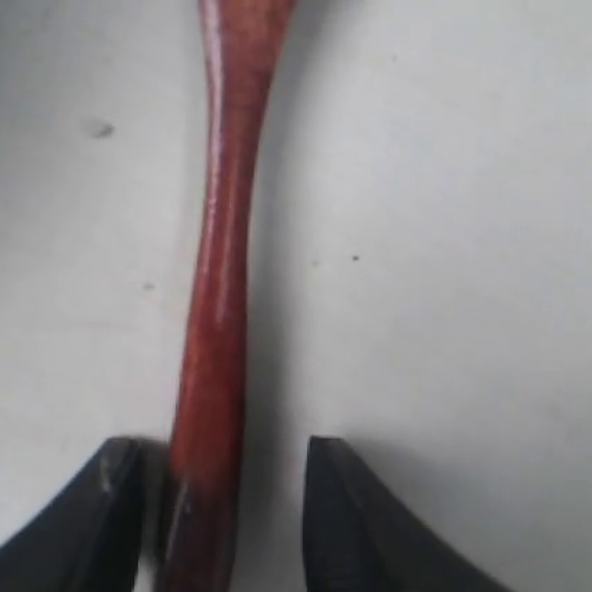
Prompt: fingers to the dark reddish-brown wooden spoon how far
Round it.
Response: 7cm.

